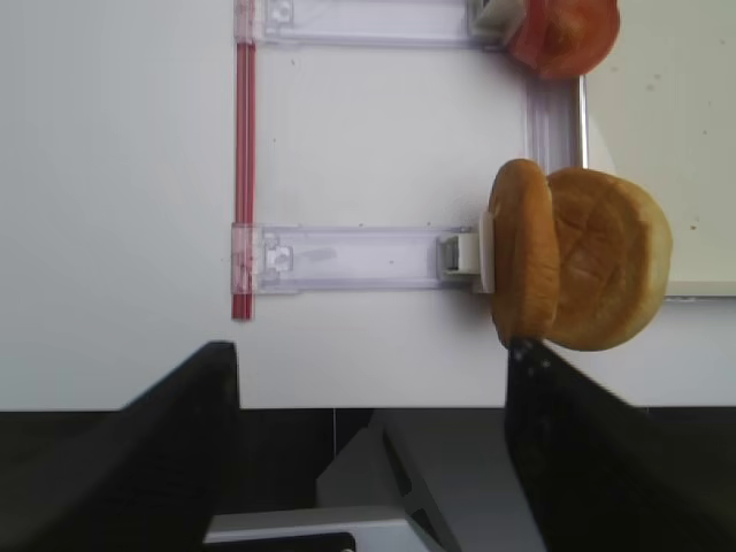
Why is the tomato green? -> The tomato is not green; it is red.
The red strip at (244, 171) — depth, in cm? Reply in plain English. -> The red strip at (244, 171) lies at roughly 31 centimetres from the camera.
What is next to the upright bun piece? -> another round bun piece
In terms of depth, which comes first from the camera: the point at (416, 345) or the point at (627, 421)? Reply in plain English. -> Out of the point at (416, 345) and the point at (627, 421), closest to the camera is the point at (627, 421).
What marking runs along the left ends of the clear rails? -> red parallel stripes
